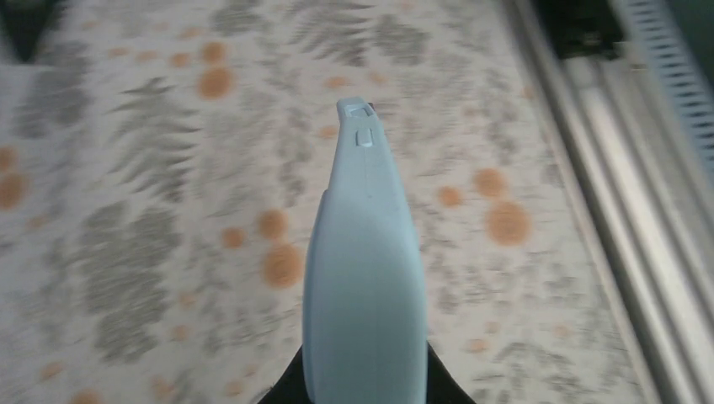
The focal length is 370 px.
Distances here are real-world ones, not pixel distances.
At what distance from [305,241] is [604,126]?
299mm

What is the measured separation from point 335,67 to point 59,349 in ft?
1.218

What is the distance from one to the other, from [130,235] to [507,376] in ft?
1.179

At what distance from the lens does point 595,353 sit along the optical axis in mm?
285

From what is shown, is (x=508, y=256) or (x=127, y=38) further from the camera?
(x=127, y=38)

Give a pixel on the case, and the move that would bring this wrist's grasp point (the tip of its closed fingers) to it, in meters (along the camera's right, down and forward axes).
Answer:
(364, 278), offset (-0.001, -0.020, -0.028)

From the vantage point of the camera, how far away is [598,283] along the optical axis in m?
0.301

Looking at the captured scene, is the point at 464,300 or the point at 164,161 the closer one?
the point at 464,300

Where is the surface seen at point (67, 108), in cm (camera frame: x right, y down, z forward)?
(-32.2, -10.3, 39.9)

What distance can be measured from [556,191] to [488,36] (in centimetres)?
17.9

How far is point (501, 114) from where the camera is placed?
354 millimetres

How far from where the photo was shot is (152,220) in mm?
351

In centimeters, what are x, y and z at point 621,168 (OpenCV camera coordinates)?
(23.8, -2.9, 32.6)

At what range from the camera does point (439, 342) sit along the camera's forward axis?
0.298m

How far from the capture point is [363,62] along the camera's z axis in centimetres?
38.5

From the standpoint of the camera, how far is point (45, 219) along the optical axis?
1.184ft

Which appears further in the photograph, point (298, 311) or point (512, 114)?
point (512, 114)

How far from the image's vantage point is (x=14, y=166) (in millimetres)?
383
